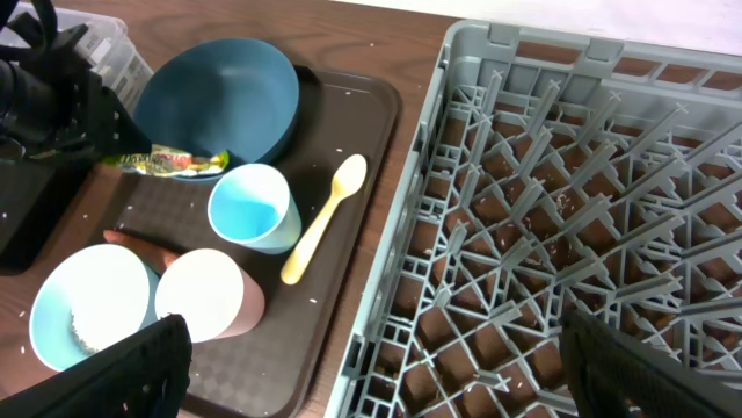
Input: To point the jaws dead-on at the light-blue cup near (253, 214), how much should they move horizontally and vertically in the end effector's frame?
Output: 11.9 cm left / 9.6 cm down
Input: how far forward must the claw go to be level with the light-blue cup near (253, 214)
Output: 27.5 cm
